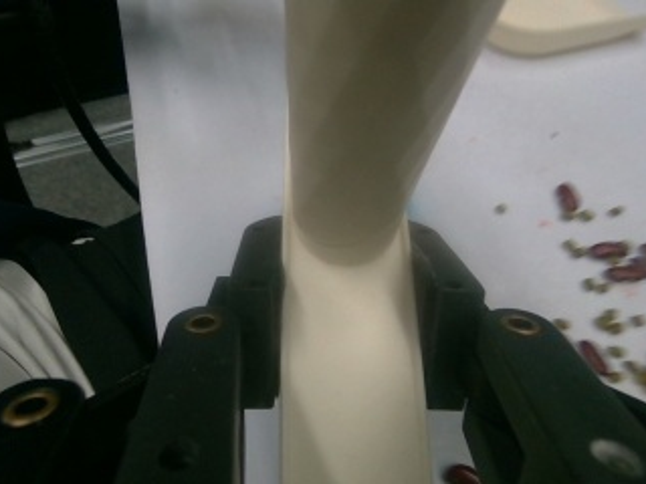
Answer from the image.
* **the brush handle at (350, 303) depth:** 8.9 cm
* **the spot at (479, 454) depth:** 7.4 cm
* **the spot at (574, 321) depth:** 18.3 cm
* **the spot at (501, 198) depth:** 21.9 cm
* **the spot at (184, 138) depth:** 24.9 cm
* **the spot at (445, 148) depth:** 23.8 cm
